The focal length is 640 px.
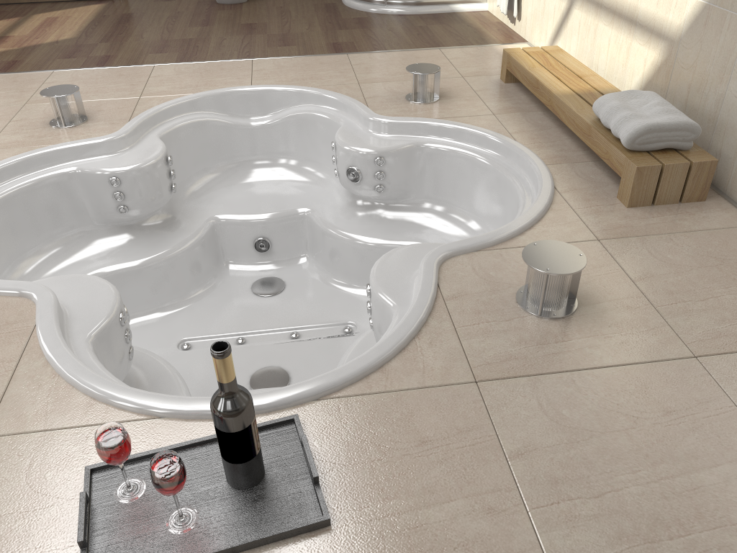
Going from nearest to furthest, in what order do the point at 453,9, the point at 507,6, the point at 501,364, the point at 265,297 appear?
1. the point at 501,364
2. the point at 265,297
3. the point at 507,6
4. the point at 453,9

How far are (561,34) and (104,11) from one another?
3.05m

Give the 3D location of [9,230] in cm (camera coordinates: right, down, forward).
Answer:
(-129, -16, 230)

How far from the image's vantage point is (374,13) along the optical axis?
13.6 feet

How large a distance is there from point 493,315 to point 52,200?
5.79 ft

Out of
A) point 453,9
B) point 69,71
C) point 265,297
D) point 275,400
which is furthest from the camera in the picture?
point 453,9

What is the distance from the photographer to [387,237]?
8.55 ft

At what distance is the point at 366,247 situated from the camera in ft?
8.58

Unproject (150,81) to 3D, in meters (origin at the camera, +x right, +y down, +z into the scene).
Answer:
(-1.05, -0.94, 3.08)

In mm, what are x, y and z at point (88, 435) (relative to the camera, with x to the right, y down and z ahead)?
(-553, 313, 1259)

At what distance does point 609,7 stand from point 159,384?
2273 millimetres

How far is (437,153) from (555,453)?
61.7 inches

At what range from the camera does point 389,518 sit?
1094 mm

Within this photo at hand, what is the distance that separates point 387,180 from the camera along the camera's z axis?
2564 millimetres

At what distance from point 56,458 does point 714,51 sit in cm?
214

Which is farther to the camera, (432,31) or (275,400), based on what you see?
(432,31)

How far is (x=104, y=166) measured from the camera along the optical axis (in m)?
2.40

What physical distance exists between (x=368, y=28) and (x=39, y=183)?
7.31 ft

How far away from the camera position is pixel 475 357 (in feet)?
4.67

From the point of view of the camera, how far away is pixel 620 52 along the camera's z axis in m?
2.58

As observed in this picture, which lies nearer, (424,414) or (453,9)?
(424,414)

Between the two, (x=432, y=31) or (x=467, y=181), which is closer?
(x=467, y=181)

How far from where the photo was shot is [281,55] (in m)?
3.39
